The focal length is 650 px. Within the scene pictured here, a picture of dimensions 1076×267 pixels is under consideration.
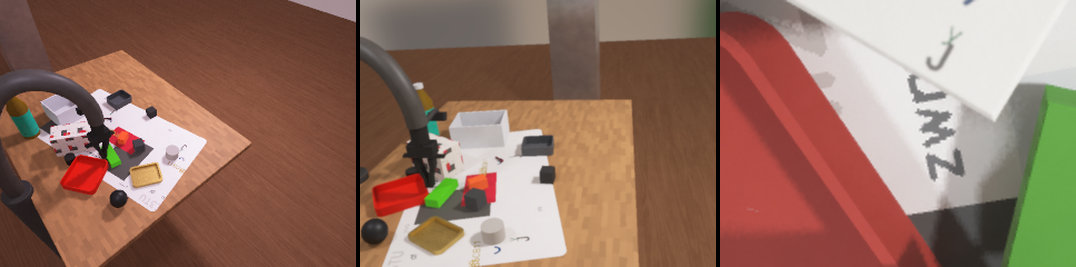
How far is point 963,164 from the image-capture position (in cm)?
18.3

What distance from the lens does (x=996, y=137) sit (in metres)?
0.18

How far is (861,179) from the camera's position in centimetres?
17.6

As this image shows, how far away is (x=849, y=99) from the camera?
18.4 centimetres
